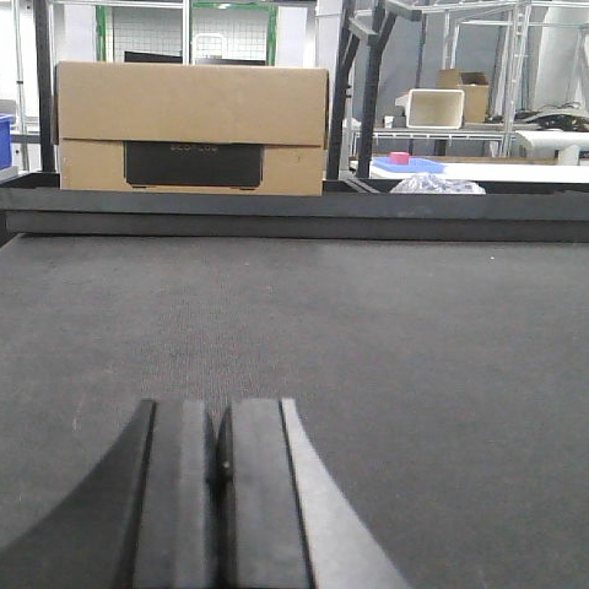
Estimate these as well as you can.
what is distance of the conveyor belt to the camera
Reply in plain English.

Depth: 56.5 cm.

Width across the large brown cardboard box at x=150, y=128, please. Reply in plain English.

roughly 20.4 cm

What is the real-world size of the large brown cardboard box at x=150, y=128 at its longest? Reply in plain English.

I'd guess 44.5 cm.

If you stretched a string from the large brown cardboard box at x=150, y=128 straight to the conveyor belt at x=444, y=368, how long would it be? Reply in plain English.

Estimated: 63.1 cm.

